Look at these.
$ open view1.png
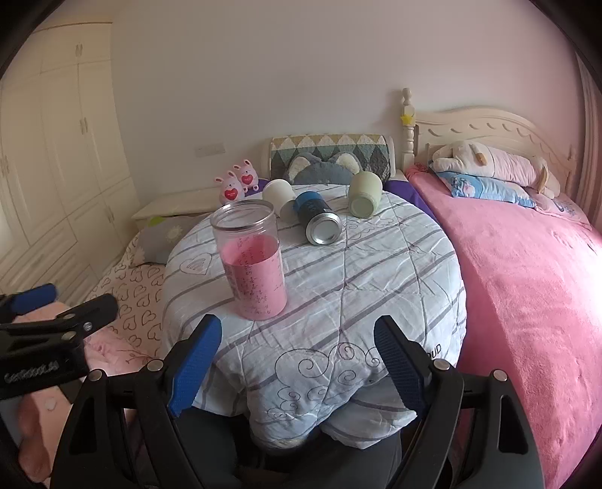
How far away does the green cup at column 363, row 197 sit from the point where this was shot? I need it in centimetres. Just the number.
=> 43.8
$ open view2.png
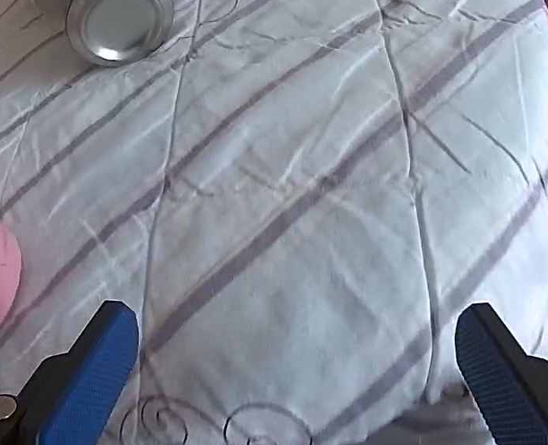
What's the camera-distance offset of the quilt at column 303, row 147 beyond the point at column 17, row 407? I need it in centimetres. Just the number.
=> 12.3
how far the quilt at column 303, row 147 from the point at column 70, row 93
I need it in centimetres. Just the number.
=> 16.1
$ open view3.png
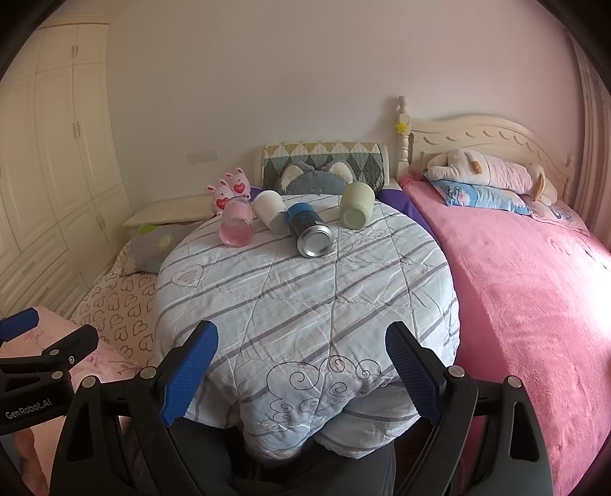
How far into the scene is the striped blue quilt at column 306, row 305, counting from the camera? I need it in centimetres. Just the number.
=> 31.0
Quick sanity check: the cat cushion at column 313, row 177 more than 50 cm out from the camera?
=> yes
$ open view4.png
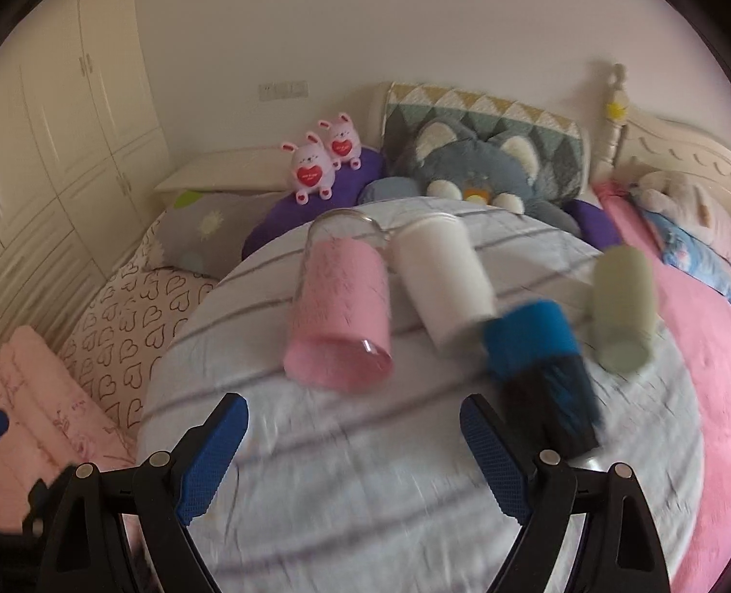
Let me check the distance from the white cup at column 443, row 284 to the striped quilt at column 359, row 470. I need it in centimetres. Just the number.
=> 13.3
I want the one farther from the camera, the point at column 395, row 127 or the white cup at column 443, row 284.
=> point at column 395, row 127
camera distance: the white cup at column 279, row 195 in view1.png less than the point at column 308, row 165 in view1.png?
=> yes
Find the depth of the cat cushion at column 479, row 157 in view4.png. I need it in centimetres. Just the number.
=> 70.4
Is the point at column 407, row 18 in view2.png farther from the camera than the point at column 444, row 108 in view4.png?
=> no
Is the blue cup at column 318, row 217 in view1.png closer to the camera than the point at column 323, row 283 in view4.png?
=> no
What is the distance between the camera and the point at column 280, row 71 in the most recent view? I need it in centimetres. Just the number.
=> 97.5
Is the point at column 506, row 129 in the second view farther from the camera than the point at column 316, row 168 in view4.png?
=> no
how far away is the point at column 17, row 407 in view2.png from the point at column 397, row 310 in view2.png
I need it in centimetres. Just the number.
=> 12.1
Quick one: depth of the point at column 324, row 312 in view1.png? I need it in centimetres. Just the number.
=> 27.5
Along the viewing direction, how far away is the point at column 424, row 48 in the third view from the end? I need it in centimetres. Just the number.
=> 21.5
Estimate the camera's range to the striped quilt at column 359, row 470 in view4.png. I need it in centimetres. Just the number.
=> 15.7
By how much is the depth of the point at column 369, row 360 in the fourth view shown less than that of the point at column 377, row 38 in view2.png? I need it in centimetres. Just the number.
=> 5.1
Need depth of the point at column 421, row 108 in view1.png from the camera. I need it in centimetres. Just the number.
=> 101.8
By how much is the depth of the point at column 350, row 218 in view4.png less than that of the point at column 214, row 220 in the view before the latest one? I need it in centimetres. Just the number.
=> 33.8
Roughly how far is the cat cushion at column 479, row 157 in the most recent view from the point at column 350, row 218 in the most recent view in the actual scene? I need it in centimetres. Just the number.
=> 64.7
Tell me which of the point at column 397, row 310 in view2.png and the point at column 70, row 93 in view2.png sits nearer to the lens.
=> point at column 397, row 310 in view2.png
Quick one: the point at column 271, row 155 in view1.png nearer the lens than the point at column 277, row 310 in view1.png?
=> no
